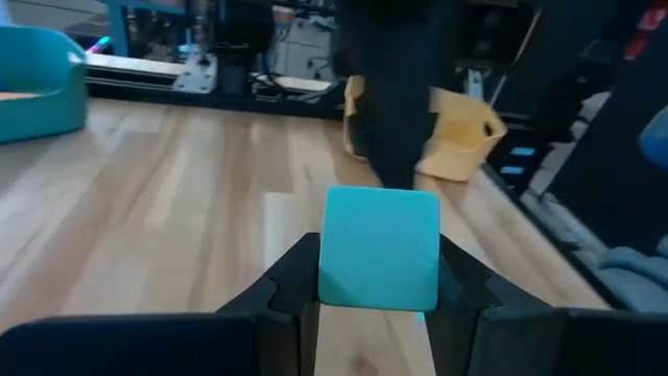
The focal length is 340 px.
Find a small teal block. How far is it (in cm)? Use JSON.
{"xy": [381, 224], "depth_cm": 8.7}
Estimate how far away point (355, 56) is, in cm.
13.9
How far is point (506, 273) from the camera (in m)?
0.326
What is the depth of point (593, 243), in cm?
190.3
